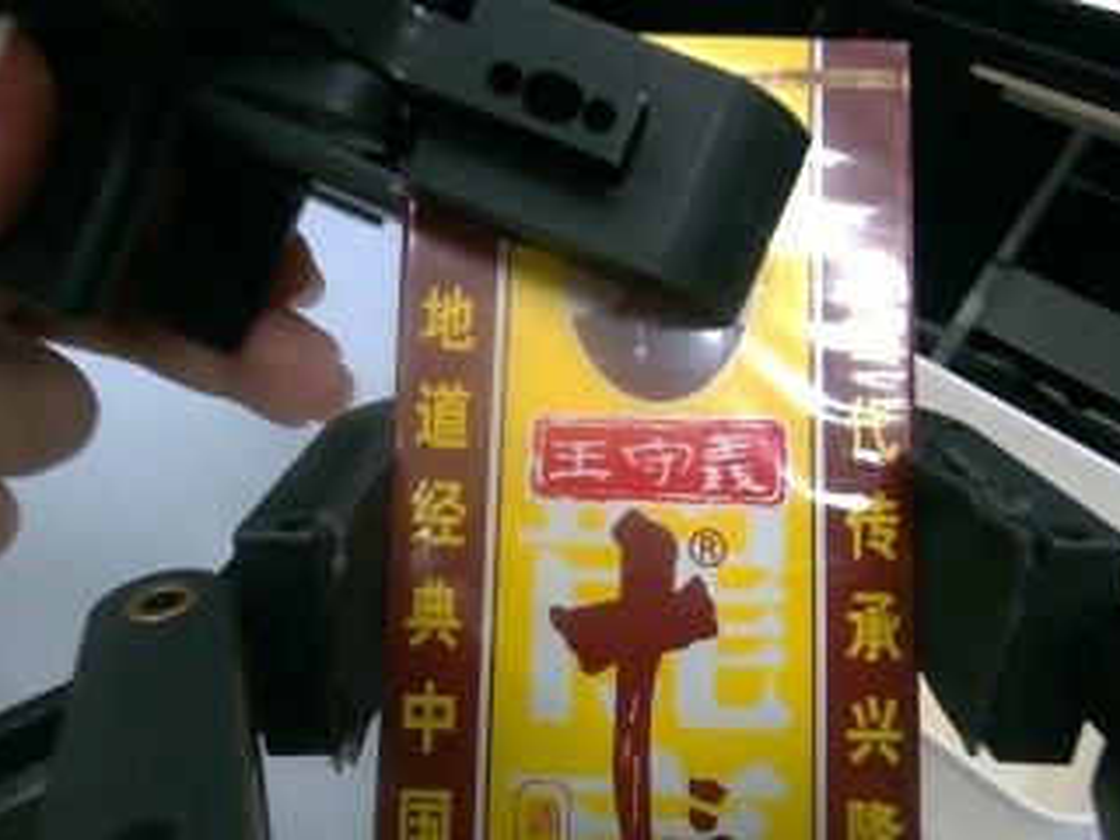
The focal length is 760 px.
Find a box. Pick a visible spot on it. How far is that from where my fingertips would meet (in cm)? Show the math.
Where the fingertips would meet: at (622, 463), depth ≈ 11.2 cm
Box: at (652, 645), depth ≈ 7.0 cm
Forward = object depth - fingertip depth = 7.0 - 11.2 = -4.2 cm
Right of the fingertips ≈ 0.0 cm
Down from the fingertips ≈ 1.4 cm
Straight-line distance = √(forward² + right² + down²) = √((-4.2)² + 0.0² + 1.4²) = 4.4 cm
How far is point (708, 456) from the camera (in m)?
0.075
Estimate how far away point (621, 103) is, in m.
0.076
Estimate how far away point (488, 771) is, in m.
0.070
